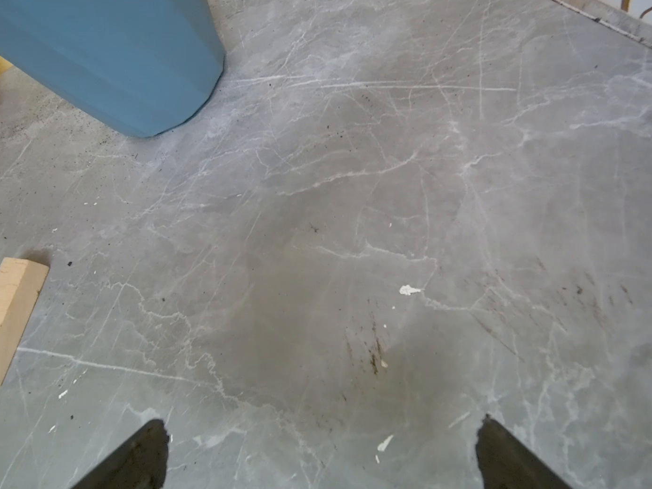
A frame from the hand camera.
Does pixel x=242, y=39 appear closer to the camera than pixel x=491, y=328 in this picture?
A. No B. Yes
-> A. No
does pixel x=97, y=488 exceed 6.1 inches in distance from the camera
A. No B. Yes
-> A. No
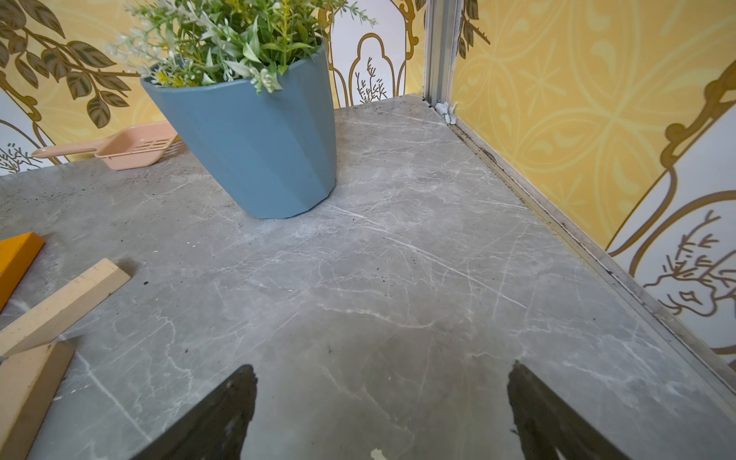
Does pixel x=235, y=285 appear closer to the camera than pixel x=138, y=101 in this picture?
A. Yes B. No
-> A. Yes
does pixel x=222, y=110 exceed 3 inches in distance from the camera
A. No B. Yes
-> B. Yes
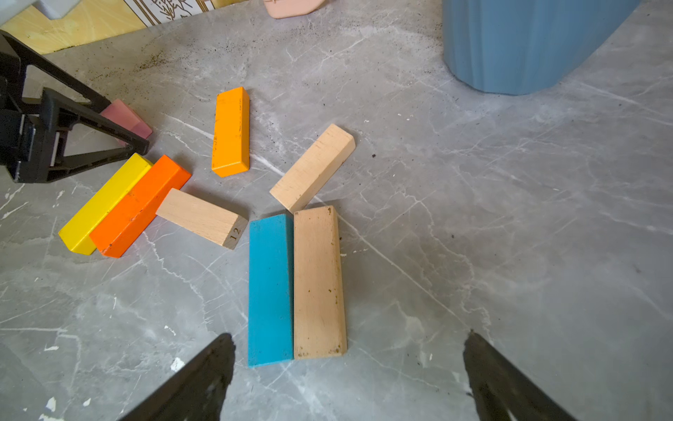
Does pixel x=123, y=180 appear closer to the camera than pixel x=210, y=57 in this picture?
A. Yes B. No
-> A. Yes
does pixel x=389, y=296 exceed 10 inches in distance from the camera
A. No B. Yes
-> A. No
